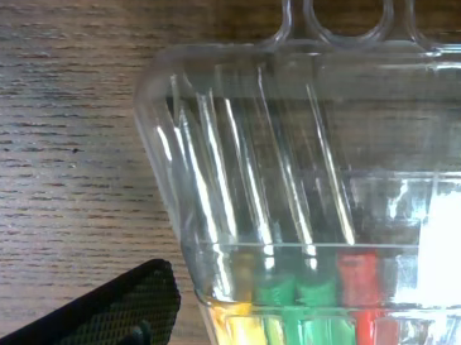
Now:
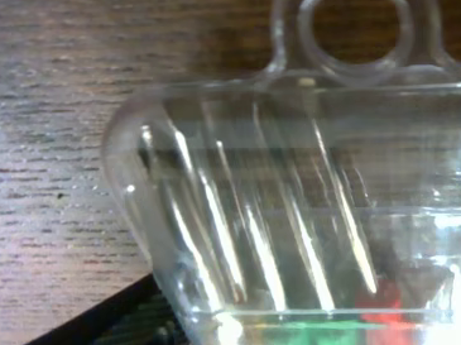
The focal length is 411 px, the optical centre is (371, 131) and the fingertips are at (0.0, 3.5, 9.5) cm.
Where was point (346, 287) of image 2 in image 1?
[328, 237]
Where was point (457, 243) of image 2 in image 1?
[425, 205]
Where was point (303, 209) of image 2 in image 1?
[294, 168]
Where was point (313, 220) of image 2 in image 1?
[302, 180]
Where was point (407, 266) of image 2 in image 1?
[381, 227]
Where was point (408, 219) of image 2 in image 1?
[384, 182]
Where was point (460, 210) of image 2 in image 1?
[428, 174]
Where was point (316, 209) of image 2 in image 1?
[304, 171]
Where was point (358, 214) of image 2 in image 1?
[340, 173]
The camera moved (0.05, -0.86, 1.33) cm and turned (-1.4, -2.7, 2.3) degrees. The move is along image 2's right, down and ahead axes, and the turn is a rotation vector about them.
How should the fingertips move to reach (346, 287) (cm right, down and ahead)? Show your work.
Same point in image 1: (328, 237)
Lens distortion: small
Corrected for the turn = (328, 237) rotated by (1.4, 2.7, -2.3) degrees = (352, 227)
Shift in y = 227 - 287 = -60 px
Pixels from centre = 227 - 131 = 96 px
Depth = (focal length * move down - pixels from centre * move ahead) / shift = (411 * (-0.86) - 96 * 1.33) / (-60) = (-353.46 - 127.68) / (-60) = -481.14 / (-60) = 8.0 cm
Right of the camera = (x - centre x) * depth / focal length = (346 - 371) * 8.0 / 411 = -0.5 cm
Down from the camera = (y - centre y) * depth / focal length = (287 - 131) * 8.0 / 411 = 3.0 cm
From the fingertips = (right, down, depth) - fingertips = (-0.5, 3.0, 8.0) - (0.0, 3.5, 9.5) = (-0.5, -0.5, -1.5) cm
Would the fingertips close on that exact spot? yes
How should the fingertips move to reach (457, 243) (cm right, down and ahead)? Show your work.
Same point in image 1: (425, 205)
Lens distortion: small
Corrected for the turn = (425, 205) rotated by (1.4, 2.7, -2.3) degrees = (447, 193)
Shift in y = 193 - 243 = -50 px
Pixels from centre = 193 - 131 = 62 px
Depth = (focal length * move down - pixels from centre * move ahead) / shift = (411 * (-0.86) - 62 * 1.33) / (-50) = (-353.46 - 82.46) / (-50) = -435.92 / (-50) = 8.7 cm
Right of the camera = (x - centre x) * depth / focal length = (457 - 371) * 8.7 / 411 = 1.8 cm
Down from the camera = (y - centre y) * depth / focal length = (243 - 131) * 8.7 / 411 = 2.4 cm
From the fingertips = (right, down, depth) - fingertips = (1.8, 2.4, 8.7) - (0.0, 3.5, 9.5) = (1.8, -1.1, -0.8) cm
Would the fingertips close on that exact spot? maybe
